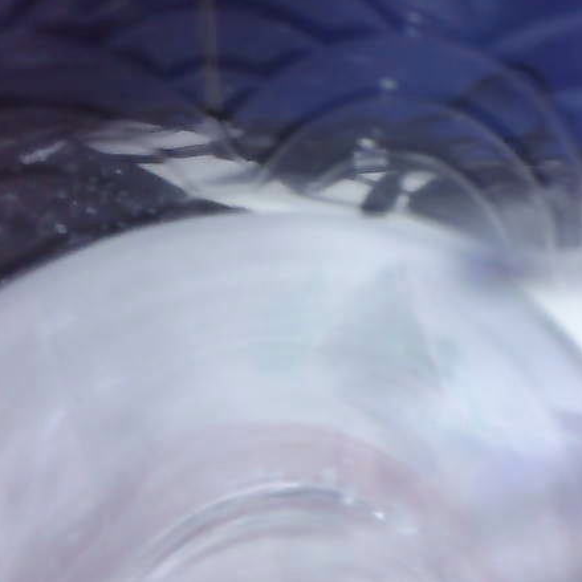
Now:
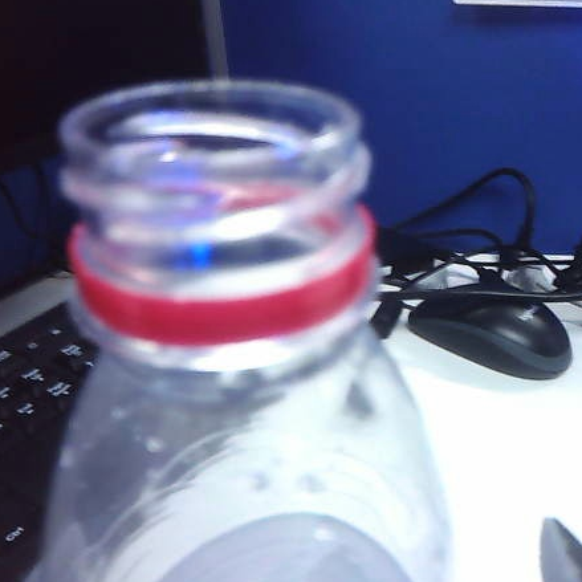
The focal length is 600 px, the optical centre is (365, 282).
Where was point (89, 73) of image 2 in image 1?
out of view
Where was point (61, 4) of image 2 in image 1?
out of view
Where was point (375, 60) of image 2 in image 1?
out of view
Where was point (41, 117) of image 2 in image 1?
out of view
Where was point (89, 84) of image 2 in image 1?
out of view
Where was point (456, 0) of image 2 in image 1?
out of view
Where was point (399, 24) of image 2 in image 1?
out of view
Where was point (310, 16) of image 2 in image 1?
out of view
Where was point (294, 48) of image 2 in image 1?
out of view
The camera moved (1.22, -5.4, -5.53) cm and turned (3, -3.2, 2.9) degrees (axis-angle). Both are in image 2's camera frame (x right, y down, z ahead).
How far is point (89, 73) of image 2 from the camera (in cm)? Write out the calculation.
Same point in image 1: out of view, so can't triangulate
Estimated depth ≈ 35.4 cm
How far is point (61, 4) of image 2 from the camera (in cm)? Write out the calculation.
Same point in image 1: out of view, so can't triangulate
Estimated depth ≈ 32.7 cm
